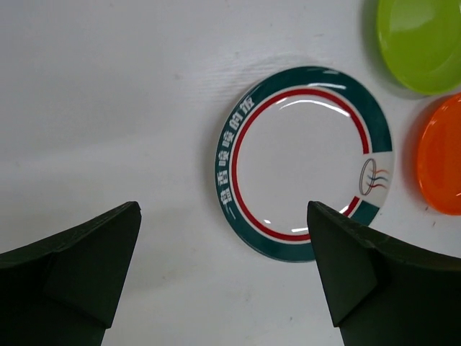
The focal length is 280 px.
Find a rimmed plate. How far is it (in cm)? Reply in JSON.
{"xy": [305, 138], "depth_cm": 29.4}
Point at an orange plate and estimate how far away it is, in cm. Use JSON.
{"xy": [439, 149], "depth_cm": 33.3}
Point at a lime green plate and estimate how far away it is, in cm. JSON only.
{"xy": [418, 30], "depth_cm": 30.4}
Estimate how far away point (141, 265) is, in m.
0.27
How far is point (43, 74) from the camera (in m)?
0.23
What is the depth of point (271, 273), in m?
0.31
